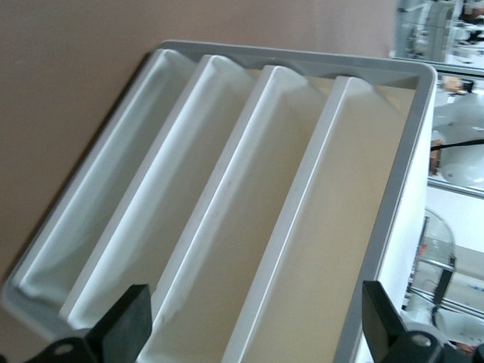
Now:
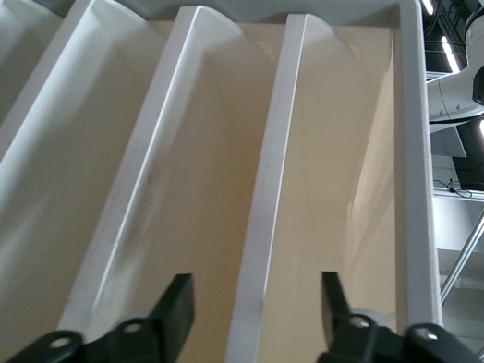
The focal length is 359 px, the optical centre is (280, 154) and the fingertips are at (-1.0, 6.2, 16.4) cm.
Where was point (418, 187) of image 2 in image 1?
[385, 222]
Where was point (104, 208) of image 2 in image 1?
[198, 200]
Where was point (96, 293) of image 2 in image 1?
[188, 247]
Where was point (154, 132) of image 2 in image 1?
[233, 156]
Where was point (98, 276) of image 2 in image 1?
[191, 238]
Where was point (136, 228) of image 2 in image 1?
[215, 214]
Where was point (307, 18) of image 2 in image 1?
[349, 81]
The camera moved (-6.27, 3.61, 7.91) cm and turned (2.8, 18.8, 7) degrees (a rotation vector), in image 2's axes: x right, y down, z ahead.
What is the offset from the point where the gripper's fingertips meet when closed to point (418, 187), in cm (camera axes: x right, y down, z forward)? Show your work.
In image 1: (385, 222)
Lens distortion: small
Corrected for the turn = (385, 222) rotated by (-2.8, -18.8, -7) degrees = (273, 231)
Disparity in x = 273 - 418 = -145 px
Pixels from centre = 273 - 280 = -7 px
Depth = (focal length * move right - pixels from centre * move ahead) / disparity = (359 * (-6.27) - (-7) * 7.91) / (-145) = (-2250.93 - (-55.37)) / (-145) = -2195.56 / (-145) = 15.1 cm
Right of the camera = (x - centre x) * depth / focal length = (418 - 280) * 15.1 / 359 = 5.8 cm
Down from the camera = (y - centre y) * depth / focal length = (187 - 154) * 15.1 / 359 = 1.4 cm
Offset = (right, down, depth) - fingertips = (5.8, 1.4, 15.1) - (-1.0, 6.2, 16.4) = (6.8, -4.8, -1.3) cm
If I closed now, would that point be between the fingertips? no
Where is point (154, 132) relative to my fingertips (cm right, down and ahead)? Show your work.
In image 1: (233, 156)
Lens distortion: small
Corrected for the turn = (233, 156) rotated by (-2.8, -18.8, -7) degrees = (105, 189)
Disparity in y = 189 - 132 = 57 px
Pixels from centre = 189 - 154 = 35 px
Depth = (focal length * move down - pixels from centre * move ahead) / disparity = (359 * 3.61 - 35 * 7.91) / 57 = (1295.99 - 276.85) / 57 = 1019.14 / 57 = 17.9 cm
Right of the camera = (x - centre x) * depth / focal length = (154 - 280) * 17.9 / 359 = -6.3 cm
Down from the camera = (y - centre y) * depth / focal length = (132 - 154) * 17.9 / 359 = -1.1 cm
Offset = (right, down, depth) - fingertips = (-6.3, -1.1, 17.9) - (-1.0, 6.2, 16.4) = (-5.3, -7.3, 1.5) cm
If I closed now, would that point be between the fingertips? no
